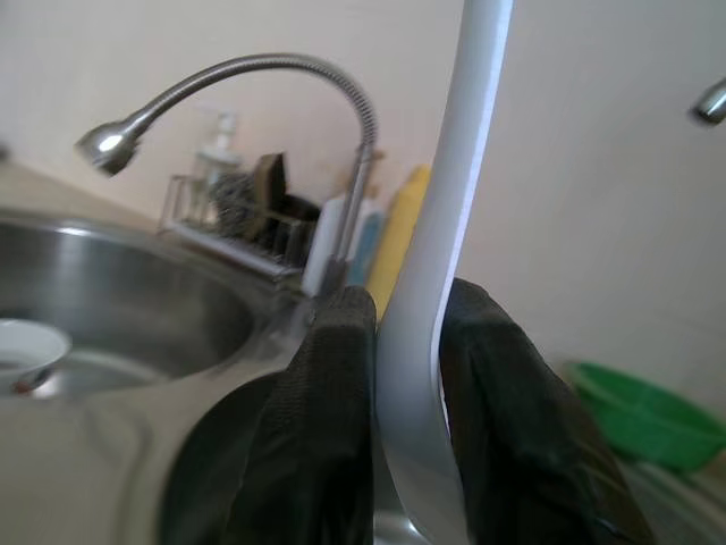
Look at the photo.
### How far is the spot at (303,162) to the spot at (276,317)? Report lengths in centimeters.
about 22.0 cm

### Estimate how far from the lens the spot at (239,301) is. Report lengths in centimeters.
about 48.0 cm

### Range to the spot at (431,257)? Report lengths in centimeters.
about 6.9 cm

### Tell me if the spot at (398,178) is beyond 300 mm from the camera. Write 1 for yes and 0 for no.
1

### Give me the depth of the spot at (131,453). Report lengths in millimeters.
about 223 mm

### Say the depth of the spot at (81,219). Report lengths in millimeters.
about 551 mm

